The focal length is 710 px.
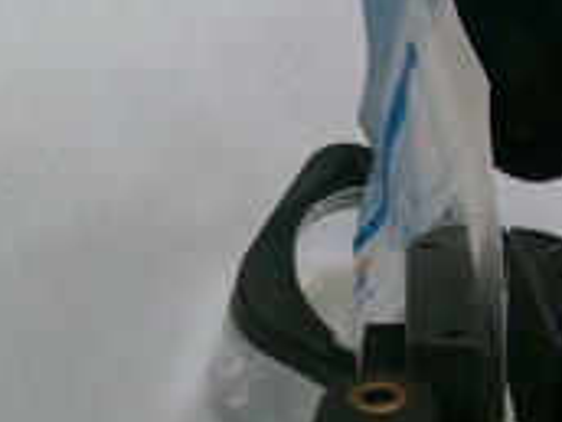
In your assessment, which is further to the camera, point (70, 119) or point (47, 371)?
point (70, 119)

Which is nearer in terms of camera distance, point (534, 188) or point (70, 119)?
point (70, 119)

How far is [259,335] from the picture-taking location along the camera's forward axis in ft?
0.613

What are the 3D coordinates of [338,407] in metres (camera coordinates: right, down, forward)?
(0.006, 0.020, 0.071)

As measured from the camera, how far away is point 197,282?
28.0cm

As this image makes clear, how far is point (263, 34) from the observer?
1.203 feet

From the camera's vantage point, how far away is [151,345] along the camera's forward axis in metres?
0.262

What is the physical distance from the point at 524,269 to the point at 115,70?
27.0 cm

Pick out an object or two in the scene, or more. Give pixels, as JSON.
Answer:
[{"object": "clear jar", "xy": [289, 292]}]

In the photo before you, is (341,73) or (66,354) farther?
(341,73)

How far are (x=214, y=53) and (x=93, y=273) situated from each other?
128 millimetres

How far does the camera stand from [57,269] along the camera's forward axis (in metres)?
0.272

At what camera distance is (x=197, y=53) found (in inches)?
13.73

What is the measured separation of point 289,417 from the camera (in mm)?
243

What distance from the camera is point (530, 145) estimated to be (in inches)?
8.31

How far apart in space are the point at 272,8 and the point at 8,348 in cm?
21.3

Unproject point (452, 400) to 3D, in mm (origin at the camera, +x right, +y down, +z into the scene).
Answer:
(20, 22, 78)

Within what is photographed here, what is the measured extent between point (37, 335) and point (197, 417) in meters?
0.060
